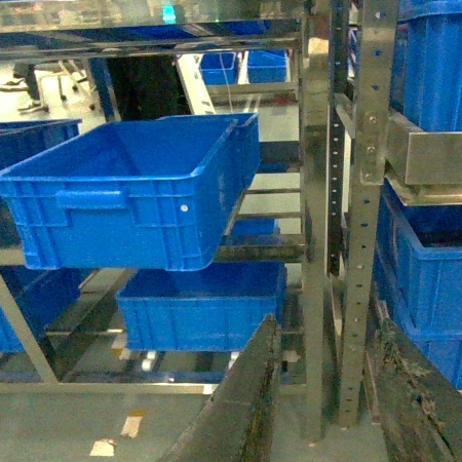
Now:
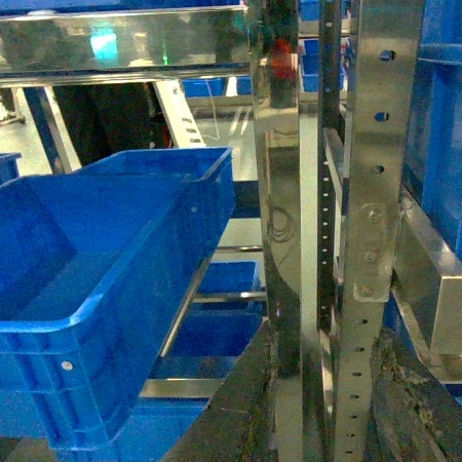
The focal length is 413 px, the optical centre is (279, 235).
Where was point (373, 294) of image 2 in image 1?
[373, 178]
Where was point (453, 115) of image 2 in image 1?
[419, 50]
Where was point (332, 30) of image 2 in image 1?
[342, 13]
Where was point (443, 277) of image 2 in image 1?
[409, 133]
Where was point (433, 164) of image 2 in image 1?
[410, 86]
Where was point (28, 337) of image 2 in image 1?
[165, 184]
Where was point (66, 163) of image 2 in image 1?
hidden
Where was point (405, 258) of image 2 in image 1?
[392, 145]
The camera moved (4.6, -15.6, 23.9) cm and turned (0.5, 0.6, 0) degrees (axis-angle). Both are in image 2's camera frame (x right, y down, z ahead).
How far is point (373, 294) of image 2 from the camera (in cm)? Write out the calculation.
In image 1: (373, 178)
Lens distortion: small
With the camera's turn undone = (373, 178) rotated by (-0.5, -0.6, 0) degrees = (368, 182)
Shift in y = 182 - 294 = -112 px
Pixels from centre = 182 - 235 = -53 px
Depth = (focal length * move down - pixels from centre * move ahead) / shift = (413 * (-15.6) - (-53) * 23.9) / (-112) = (-6442.8 - (-1266.7)) / (-112) = -5176.1 / (-112) = 46.2 cm
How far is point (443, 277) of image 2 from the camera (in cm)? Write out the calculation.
In image 1: (409, 133)
Lens distortion: small
With the camera's turn undone = (409, 133) rotated by (-0.5, -0.6, 0) degrees = (404, 137)
Shift in y = 137 - 277 = -140 px
Pixels from centre = 137 - 235 = -98 px
Depth = (focal length * move down - pixels from centre * move ahead) / shift = (413 * (-15.6) - (-98) * 23.9) / (-140) = (-6442.8 - (-2342.2)) / (-140) = -4100.6 / (-140) = 29.3 cm
